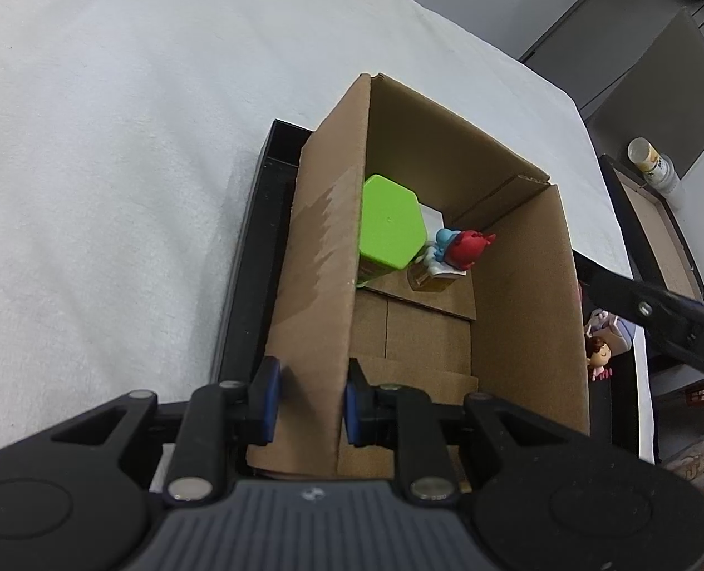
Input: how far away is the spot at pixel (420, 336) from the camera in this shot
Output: approximately 26.2 cm
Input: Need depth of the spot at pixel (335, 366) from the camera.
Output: approximately 13.7 cm
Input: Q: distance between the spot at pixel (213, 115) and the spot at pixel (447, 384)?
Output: approximately 23.7 cm
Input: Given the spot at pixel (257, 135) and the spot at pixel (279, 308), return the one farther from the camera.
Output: the spot at pixel (257, 135)
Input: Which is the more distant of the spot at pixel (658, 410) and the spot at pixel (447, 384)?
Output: the spot at pixel (658, 410)
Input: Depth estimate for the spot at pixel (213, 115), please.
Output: approximately 26.0 cm
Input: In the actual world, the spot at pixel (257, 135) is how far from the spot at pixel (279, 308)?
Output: approximately 13.9 cm
